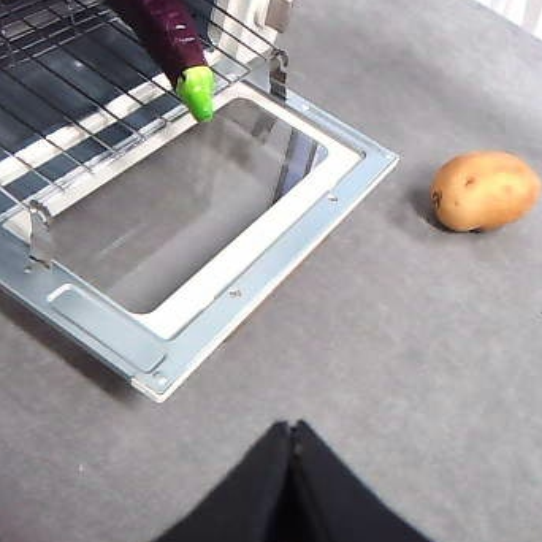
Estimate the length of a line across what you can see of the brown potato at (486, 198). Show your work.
Physical size ≈ 6.3 cm
Edge pixels: (483, 150), (489, 229)
Size in pixels = √((489 - 483)² + (229 - 150)²) = 79 px
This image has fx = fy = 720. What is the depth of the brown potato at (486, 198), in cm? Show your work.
Distance from the camera = focal length × physical size / size in pixels = 720 × 6.3 / 79 = 57.4 cm
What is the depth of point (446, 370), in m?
0.496
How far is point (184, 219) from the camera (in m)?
0.516
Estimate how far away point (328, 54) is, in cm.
70.5
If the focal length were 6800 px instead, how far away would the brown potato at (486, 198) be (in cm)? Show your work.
Distance from the camera = focal length × physical size / size in pixels = 6800 × 6.3 / 79 = 542.3 cm
